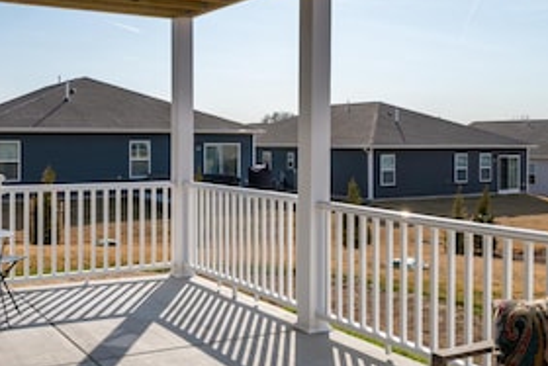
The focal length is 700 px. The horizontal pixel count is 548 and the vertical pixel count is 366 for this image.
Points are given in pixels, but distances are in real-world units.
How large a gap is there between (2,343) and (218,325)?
4.98 feet

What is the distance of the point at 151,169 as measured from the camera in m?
19.7

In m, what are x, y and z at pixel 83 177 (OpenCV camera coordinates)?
(-5.20, -0.17, 18.79)

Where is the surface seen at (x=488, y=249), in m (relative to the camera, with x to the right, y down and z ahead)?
(1.16, 0.35, 3.85)

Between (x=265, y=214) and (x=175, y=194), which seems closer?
(x=265, y=214)

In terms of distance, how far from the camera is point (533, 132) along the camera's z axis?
21.9m

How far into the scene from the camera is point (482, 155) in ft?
74.7

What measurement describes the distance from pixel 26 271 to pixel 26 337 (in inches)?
68.4

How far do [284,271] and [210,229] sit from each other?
120 cm

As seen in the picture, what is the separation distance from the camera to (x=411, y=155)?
21.9 meters

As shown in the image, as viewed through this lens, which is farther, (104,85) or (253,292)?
(104,85)

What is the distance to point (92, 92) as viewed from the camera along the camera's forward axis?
19.7m

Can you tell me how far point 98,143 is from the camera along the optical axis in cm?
1887

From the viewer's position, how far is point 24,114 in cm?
1801

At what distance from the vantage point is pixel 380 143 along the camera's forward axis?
68.2 ft

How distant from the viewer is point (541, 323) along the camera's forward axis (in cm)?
270

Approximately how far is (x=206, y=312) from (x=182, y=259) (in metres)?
1.42

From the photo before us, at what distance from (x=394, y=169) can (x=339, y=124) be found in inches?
98.5

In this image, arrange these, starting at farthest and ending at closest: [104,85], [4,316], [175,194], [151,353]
[104,85]
[175,194]
[4,316]
[151,353]

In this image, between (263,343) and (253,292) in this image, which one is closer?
(263,343)

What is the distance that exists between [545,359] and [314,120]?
2.77 metres

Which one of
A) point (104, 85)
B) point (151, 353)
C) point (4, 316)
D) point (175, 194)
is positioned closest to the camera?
point (151, 353)

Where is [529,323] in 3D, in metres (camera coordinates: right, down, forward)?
(0.97, 0.53, 2.72)
